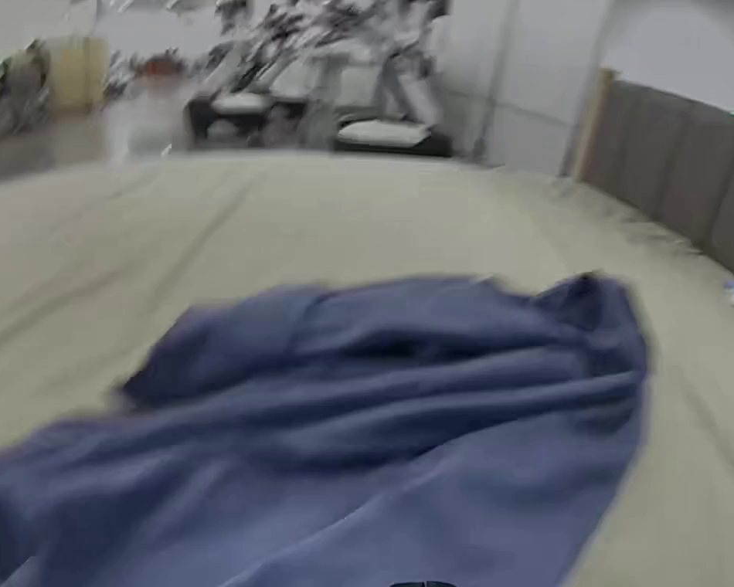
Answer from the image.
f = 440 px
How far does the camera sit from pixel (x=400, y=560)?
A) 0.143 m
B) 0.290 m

A)

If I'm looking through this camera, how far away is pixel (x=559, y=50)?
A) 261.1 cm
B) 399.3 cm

A)

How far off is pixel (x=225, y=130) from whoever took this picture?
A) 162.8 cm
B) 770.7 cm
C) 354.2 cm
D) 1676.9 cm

C)

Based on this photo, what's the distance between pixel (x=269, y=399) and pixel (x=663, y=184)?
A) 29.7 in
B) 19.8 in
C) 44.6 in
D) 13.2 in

C)

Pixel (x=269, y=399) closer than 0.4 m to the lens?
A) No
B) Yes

B)

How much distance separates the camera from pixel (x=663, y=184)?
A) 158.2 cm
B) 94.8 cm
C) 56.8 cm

B)

